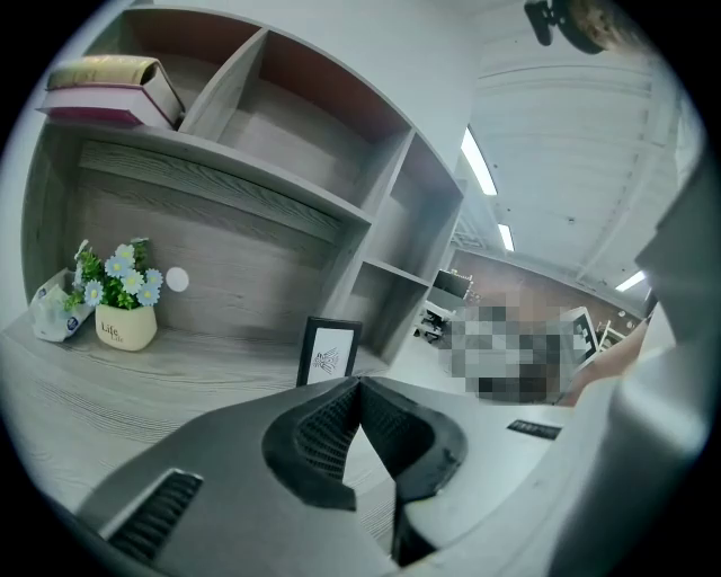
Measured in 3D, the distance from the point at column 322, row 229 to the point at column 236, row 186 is 193 mm.
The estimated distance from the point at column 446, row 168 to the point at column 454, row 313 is 2396 mm.
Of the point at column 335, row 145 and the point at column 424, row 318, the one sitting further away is the point at column 424, row 318.
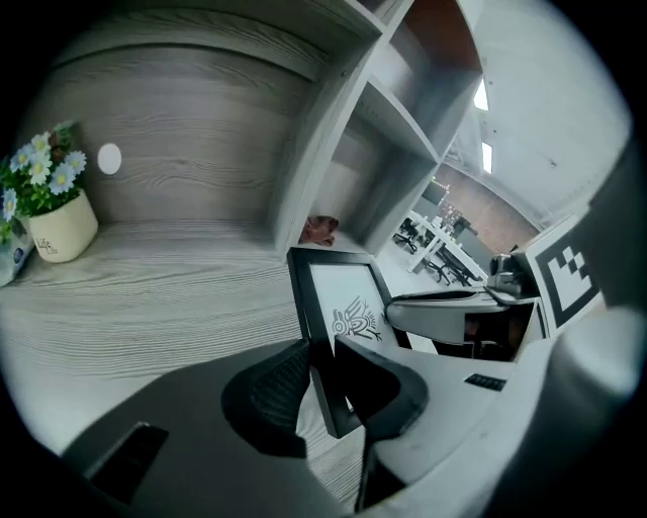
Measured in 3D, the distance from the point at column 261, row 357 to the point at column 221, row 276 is 156 mm.
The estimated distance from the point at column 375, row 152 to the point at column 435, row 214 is 2241 mm.
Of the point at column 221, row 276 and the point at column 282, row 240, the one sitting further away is the point at column 282, row 240.
